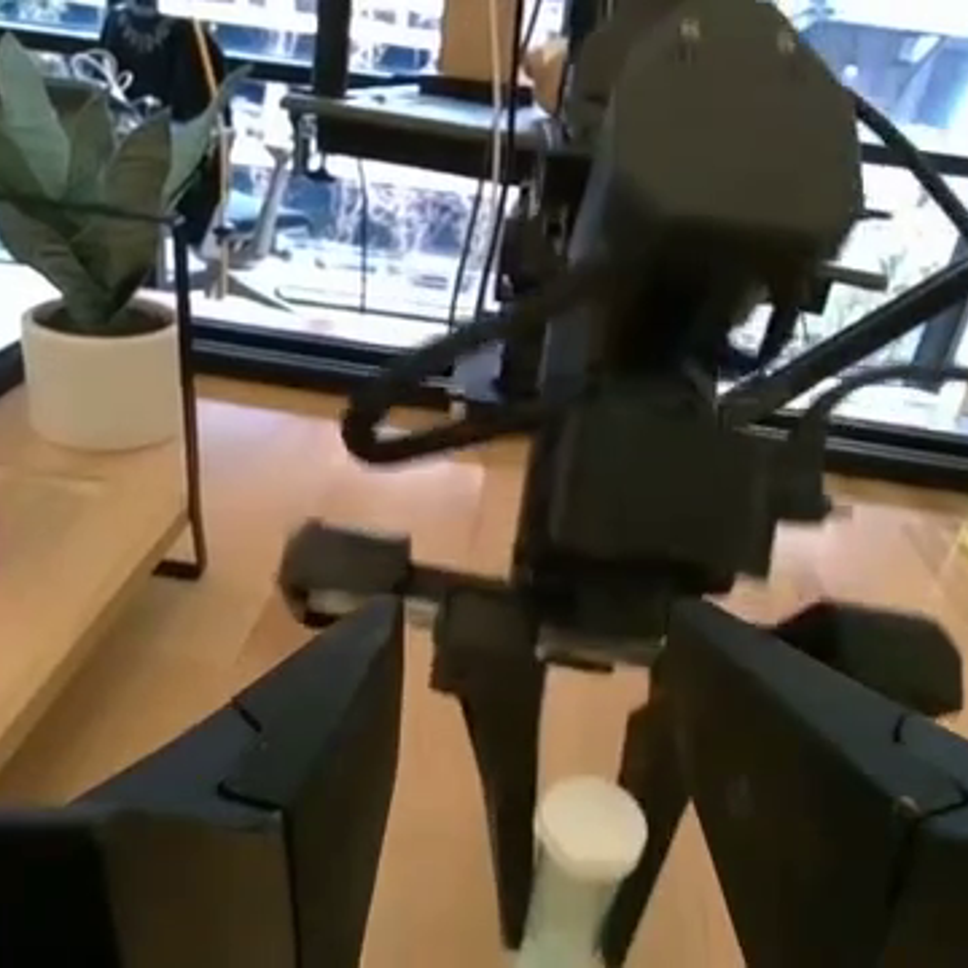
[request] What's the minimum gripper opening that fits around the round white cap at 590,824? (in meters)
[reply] 0.028 metres or so.
